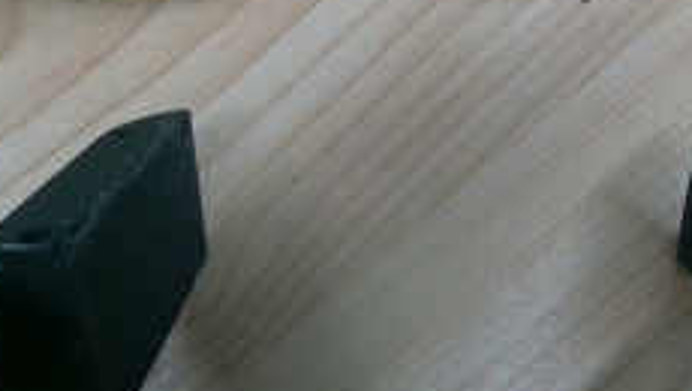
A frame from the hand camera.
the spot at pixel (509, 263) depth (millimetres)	101
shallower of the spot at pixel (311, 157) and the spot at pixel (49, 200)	spot at pixel (49, 200)
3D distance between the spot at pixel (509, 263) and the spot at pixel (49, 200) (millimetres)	65
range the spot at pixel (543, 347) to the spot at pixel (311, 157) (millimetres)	48
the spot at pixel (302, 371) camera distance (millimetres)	97
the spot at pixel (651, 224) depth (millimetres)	102
